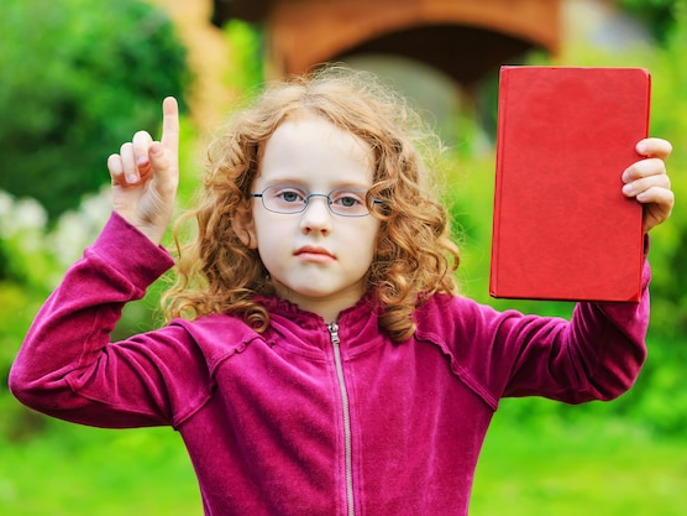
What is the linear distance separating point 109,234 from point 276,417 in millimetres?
429

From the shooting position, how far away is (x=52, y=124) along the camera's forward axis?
6.60 metres

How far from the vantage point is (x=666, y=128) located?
19.2 feet

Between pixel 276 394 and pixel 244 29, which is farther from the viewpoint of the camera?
pixel 244 29

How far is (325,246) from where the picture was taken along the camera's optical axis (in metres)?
1.98

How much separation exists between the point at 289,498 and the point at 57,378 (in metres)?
0.44

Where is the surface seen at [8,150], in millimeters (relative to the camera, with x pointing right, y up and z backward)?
(-1899, 608, -6325)

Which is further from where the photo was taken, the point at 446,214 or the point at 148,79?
the point at 148,79

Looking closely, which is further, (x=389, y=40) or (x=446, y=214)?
(x=389, y=40)

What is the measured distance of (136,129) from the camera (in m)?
7.07

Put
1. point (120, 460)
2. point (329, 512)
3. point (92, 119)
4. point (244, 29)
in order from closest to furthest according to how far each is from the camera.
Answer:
1. point (329, 512)
2. point (120, 460)
3. point (92, 119)
4. point (244, 29)

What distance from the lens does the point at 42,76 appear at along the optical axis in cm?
622

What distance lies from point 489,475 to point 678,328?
5.50ft

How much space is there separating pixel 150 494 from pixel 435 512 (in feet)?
8.74

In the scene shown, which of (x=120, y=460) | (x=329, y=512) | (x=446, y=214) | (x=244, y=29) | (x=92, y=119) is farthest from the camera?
(x=244, y=29)

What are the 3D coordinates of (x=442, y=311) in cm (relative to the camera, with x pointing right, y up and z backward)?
(19, -10, -214)

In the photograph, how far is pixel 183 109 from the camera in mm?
8454

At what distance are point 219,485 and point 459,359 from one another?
50 centimetres

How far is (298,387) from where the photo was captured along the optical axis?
1.96 metres

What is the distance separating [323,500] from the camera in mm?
1920

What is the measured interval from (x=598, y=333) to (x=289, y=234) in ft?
1.87

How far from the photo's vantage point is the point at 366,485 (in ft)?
6.37

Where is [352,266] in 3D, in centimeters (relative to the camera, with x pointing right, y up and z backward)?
(2, -2, -203)
